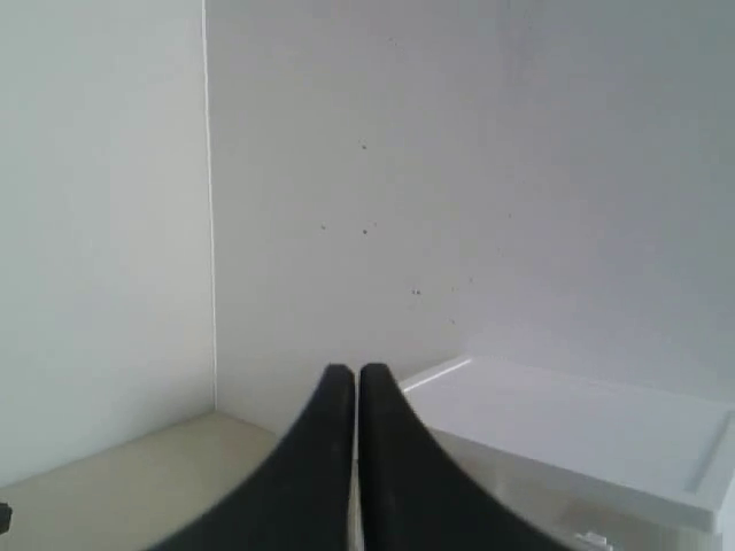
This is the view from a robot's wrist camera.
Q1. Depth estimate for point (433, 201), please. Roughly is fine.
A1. Around 83cm.

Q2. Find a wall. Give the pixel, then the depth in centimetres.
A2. (459, 172), 80cm

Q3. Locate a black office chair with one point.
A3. I can't tell, because I don't see any black office chair.

